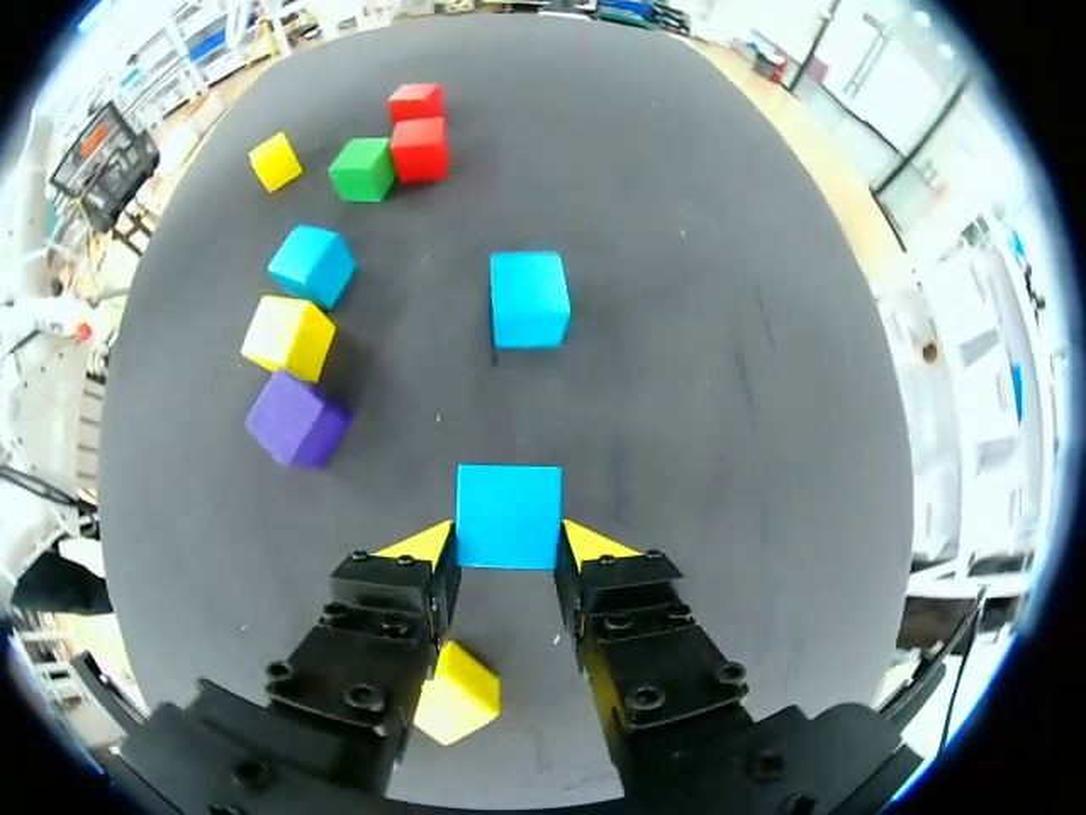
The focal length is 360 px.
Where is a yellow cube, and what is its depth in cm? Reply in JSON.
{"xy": [292, 331], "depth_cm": 12.8}
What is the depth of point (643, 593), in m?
0.064
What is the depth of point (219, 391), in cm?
14.9
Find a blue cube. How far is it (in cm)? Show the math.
Pixel: (506, 501)
Edge pixels: (455, 517), (560, 517)
Size in the image = 560 − 455 = 105 px
Real size ≈ 3.0 cm
Distance = focal length × real size / size in the image = 360 × 3.0 / 105 = 10.3 cm
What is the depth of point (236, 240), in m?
0.175
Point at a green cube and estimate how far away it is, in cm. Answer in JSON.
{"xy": [363, 174], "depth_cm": 16.0}
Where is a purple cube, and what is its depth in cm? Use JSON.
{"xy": [296, 423], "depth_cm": 11.8}
